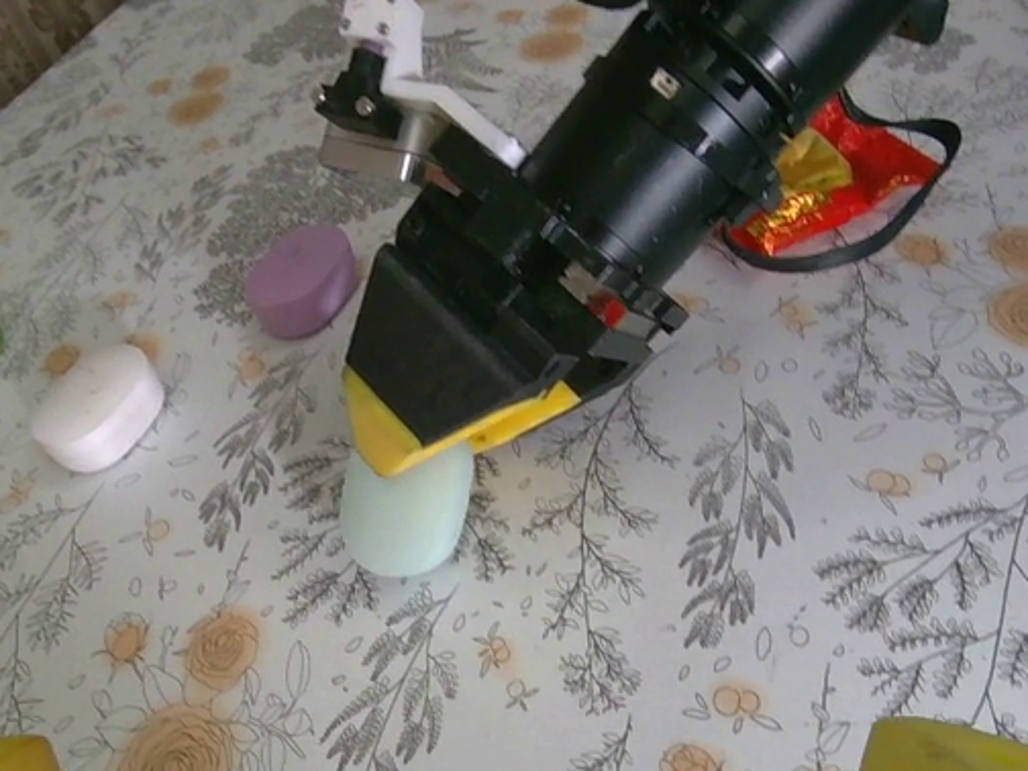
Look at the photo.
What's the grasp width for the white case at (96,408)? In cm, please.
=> 5.7cm
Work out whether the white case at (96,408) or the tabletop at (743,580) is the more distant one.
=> the white case
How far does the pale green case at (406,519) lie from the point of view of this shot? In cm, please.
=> 26.9cm
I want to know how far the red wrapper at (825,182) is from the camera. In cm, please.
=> 34.9cm
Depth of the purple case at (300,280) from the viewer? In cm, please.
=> 35.8cm
